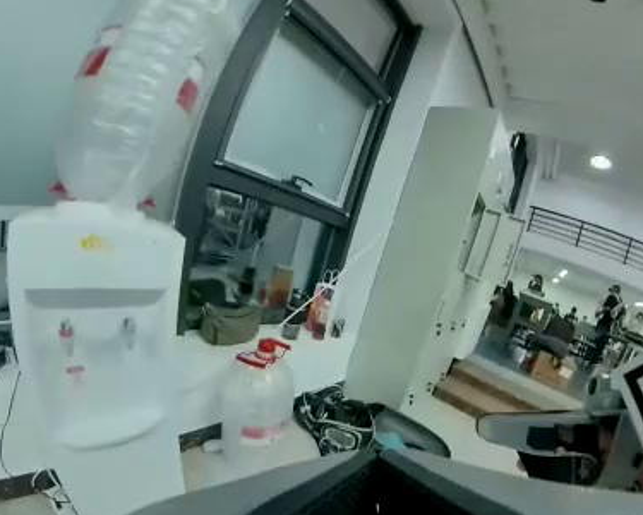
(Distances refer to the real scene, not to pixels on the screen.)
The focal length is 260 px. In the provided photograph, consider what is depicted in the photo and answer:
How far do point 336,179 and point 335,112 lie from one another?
371 millimetres

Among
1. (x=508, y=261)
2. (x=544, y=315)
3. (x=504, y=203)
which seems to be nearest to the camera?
(x=508, y=261)

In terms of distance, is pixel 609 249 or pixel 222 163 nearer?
pixel 222 163

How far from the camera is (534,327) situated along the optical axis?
7.082 ft

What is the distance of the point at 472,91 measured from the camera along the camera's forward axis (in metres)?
1.760

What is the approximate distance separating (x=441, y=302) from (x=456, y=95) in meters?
1.479

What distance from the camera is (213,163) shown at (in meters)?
1.017

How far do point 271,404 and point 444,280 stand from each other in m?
0.963

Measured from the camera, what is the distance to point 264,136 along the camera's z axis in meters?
1.189

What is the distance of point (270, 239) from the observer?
158.1 centimetres

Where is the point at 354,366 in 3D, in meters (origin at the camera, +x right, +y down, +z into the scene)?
(0.183, 0.650, 1.449)

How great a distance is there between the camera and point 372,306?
1.431m

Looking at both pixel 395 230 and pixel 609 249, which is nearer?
pixel 395 230

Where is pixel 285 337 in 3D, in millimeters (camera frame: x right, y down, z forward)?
(-189, 392, 1267)

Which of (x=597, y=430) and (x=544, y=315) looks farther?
(x=544, y=315)

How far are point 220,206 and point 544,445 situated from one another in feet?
4.591

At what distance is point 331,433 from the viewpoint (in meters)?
0.990

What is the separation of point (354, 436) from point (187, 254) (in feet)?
3.385

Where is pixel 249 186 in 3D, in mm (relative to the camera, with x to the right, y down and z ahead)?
(-311, -310, 1155)

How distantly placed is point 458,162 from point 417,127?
0.357 m

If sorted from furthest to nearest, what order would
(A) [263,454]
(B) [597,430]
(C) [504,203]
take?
(C) [504,203] → (A) [263,454] → (B) [597,430]

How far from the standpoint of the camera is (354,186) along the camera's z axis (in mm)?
1586

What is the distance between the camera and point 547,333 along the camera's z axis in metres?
1.909
